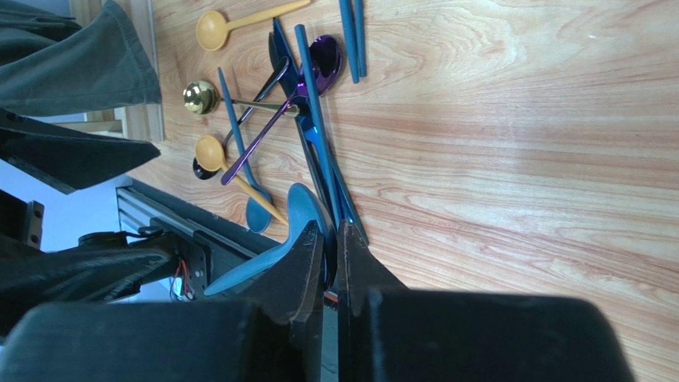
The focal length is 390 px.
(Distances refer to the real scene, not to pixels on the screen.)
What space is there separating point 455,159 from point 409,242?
69 millimetres

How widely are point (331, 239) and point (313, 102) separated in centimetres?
20.4

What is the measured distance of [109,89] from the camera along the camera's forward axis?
42.4 cm

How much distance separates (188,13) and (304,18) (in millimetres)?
221

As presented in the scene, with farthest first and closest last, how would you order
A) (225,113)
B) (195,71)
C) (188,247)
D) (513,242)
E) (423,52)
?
1. (188,247)
2. (195,71)
3. (225,113)
4. (423,52)
5. (513,242)

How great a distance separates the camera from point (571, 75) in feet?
0.63

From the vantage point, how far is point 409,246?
279 millimetres

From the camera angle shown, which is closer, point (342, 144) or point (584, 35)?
point (584, 35)

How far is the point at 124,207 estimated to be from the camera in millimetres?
767

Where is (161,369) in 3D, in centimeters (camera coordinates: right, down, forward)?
(-1.4, 1.4, 3.1)

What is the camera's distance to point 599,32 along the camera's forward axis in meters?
0.18

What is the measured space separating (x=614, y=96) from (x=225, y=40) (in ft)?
1.16

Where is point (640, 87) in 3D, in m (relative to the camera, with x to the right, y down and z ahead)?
(0.133, -0.046, 0.174)

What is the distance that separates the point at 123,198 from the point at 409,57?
0.70 metres

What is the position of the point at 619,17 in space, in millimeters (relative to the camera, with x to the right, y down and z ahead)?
(126, -78, 175)

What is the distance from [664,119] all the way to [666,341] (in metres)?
0.10

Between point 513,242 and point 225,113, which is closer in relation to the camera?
point 513,242

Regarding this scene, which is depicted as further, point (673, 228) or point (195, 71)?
point (195, 71)

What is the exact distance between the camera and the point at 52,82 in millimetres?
390

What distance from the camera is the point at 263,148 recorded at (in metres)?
0.39

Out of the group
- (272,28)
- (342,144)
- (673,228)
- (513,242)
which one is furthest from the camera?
(272,28)

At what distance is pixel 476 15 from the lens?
8.63 inches

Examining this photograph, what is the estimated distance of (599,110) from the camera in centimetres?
18.6
